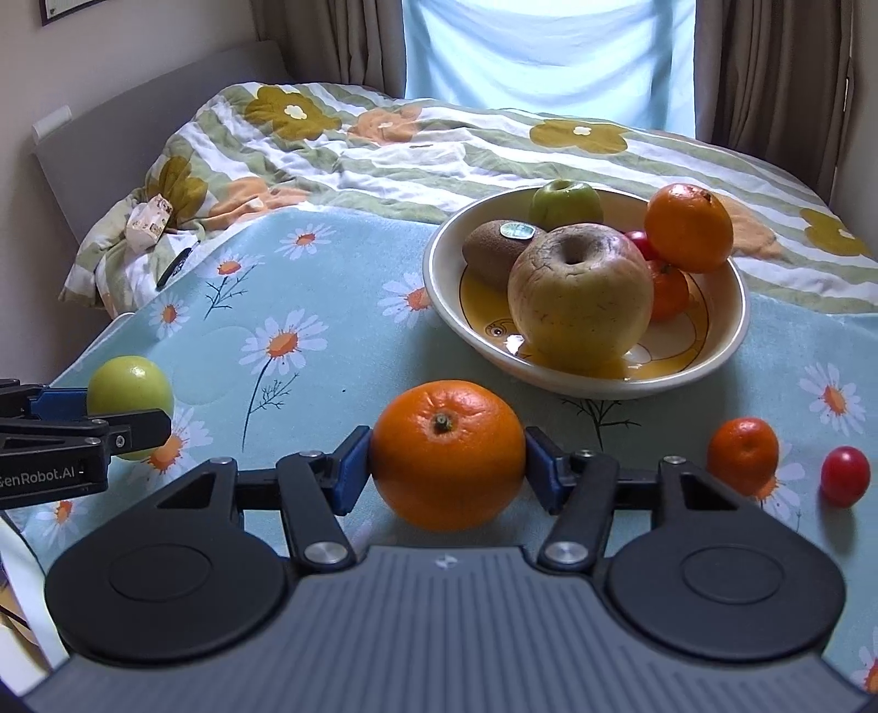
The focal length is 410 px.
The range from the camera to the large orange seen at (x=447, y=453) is 0.113 meters.
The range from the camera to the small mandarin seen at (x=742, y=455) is 0.135 meters.
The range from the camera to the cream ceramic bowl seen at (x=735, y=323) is 0.182 meters.
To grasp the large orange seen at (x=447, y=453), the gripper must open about 0.048 meters.
